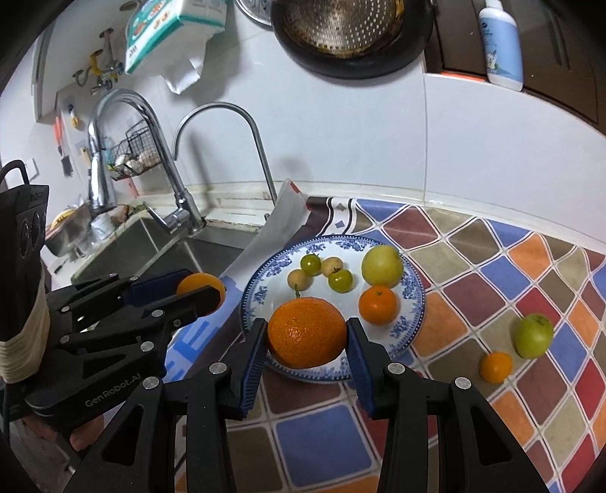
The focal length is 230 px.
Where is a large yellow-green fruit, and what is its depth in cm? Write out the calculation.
Location: (381, 264)
Opposite edges: (361, 262), (403, 269)
Span in the image = sqrt((403 - 361)**2 + (269 - 262)**2) = 43 px
True span ~ 5.0 cm
Distance = focal length * true span / span in the image = 230 * 5.0 / 43 = 26.7 cm
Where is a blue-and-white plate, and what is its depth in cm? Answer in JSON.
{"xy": [268, 290], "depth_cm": 29.9}
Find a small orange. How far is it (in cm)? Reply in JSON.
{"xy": [194, 281], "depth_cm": 16.1}
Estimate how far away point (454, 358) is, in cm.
18.7
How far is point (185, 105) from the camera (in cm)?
40.2
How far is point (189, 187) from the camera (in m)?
0.591
